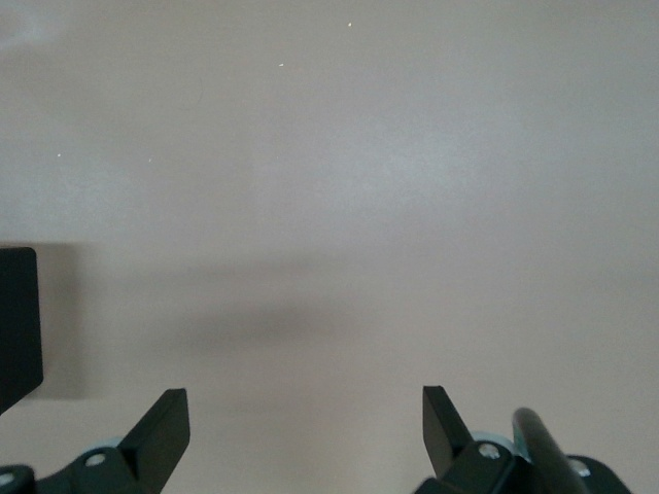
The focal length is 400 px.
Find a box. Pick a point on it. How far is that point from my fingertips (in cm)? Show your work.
Where the fingertips would meet: pixel (305, 393), depth: about 16.4 cm
Box: pixel (18, 320), depth: about 56.5 cm
Forward = object depth - fingertip depth = 56.5 - 16.4 = 40.1 cm
Right of the fingertips: about -43.9 cm
Down from the fingertips: about 4.3 cm
Distance = sqrt(forward^2 + right^2 + down^2) = sqrt(40.1^2 + (-43.9)^2 + 4.3^2) = 59.6 cm
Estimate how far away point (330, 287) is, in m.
0.611
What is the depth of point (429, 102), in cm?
57.8
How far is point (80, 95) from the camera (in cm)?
58.8
